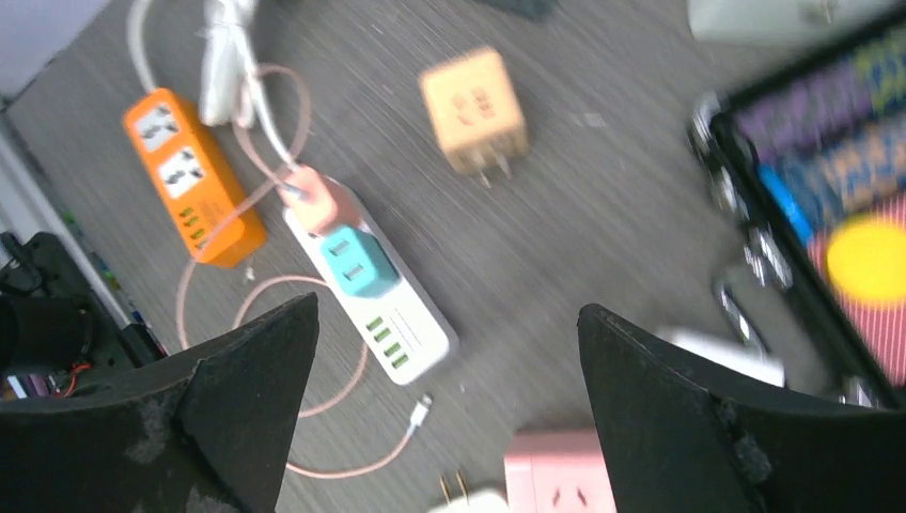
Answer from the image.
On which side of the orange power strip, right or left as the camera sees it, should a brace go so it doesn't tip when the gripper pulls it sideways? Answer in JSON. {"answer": "right"}
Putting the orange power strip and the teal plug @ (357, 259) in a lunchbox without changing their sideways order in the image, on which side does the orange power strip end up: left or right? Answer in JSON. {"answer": "left"}
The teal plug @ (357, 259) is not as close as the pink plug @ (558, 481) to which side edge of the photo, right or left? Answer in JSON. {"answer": "right"}
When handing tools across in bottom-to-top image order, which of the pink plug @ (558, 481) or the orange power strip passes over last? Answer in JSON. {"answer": "the orange power strip"}
